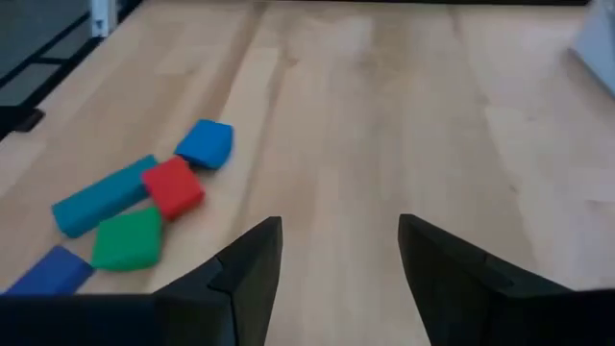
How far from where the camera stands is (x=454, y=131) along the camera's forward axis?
0.265m

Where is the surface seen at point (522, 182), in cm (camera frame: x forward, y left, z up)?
(23.0, -15.9, -0.6)

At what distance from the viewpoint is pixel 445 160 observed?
245 mm

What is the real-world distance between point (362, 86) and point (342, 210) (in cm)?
14.4

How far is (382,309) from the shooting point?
7.01 inches

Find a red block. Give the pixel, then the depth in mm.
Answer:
[173,187], 209 mm

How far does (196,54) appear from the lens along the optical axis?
345 millimetres

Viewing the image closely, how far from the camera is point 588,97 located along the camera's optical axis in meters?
0.288

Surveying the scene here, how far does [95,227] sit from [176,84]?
0.162 meters

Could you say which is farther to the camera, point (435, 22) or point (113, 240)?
point (435, 22)

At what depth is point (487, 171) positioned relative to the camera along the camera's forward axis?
0.779ft

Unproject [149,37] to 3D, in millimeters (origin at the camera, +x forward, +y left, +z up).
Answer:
(370, 191, 163)

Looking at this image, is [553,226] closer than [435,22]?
Yes

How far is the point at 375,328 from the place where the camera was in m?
0.172

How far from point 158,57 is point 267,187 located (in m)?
0.225

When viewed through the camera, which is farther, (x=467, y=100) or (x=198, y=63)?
(x=198, y=63)

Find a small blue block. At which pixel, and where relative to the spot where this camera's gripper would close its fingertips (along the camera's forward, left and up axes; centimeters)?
(206,142), offset (12.3, 8.7, 4.2)

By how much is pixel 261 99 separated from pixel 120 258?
0.178 metres

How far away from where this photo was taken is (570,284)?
0.184 m
